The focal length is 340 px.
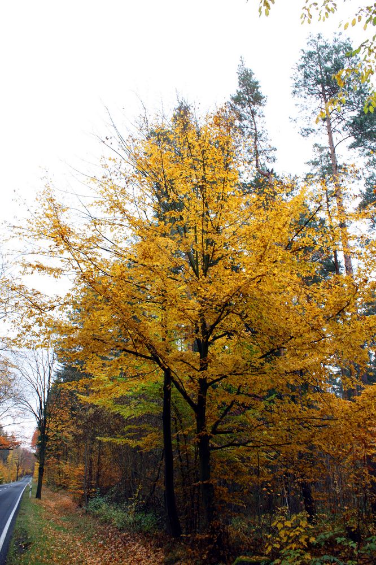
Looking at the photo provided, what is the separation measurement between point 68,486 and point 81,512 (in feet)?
28.1

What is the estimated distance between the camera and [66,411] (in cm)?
2289

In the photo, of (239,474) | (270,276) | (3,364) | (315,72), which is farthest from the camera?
(3,364)

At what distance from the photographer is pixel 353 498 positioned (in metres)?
6.94

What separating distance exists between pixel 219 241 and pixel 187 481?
6.82 m

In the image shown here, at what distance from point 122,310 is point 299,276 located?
3.49 metres

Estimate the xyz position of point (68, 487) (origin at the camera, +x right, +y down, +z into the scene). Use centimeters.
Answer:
(-805, 1377, 2303)

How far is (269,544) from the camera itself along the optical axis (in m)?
5.52

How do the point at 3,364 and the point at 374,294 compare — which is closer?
the point at 374,294

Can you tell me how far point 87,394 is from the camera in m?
17.7

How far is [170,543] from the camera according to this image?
26.3 feet

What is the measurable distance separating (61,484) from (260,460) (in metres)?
24.2

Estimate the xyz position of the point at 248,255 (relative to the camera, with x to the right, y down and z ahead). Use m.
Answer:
(0.98, -0.44, 5.55)

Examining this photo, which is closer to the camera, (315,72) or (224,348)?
(224,348)

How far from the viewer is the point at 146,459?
44.3 feet

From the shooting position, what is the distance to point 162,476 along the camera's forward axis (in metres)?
12.2

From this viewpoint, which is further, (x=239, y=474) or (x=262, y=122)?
(x=262, y=122)

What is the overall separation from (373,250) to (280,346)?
182 cm

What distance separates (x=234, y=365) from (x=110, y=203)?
3.30 m

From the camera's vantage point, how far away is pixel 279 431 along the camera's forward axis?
516 cm

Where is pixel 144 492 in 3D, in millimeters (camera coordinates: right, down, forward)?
(-1602, 7699, 12570)

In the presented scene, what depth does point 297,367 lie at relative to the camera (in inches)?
175

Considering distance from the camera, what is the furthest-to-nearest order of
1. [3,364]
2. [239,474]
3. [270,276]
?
1. [3,364]
2. [239,474]
3. [270,276]
